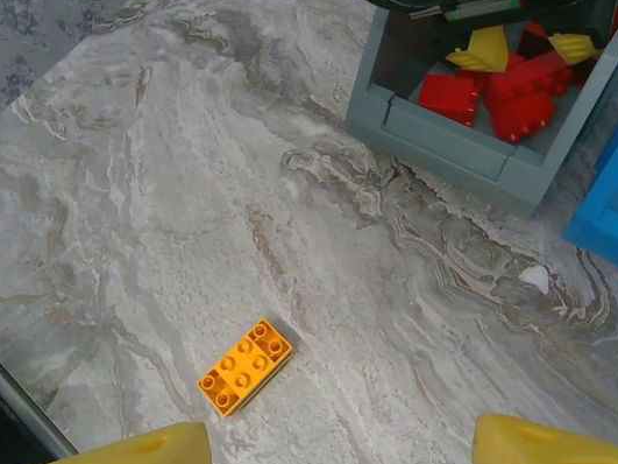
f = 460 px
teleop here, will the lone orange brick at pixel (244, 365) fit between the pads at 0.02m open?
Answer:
nope
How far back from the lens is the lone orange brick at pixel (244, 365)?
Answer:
about 30.5cm
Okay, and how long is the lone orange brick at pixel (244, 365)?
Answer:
about 6.3cm
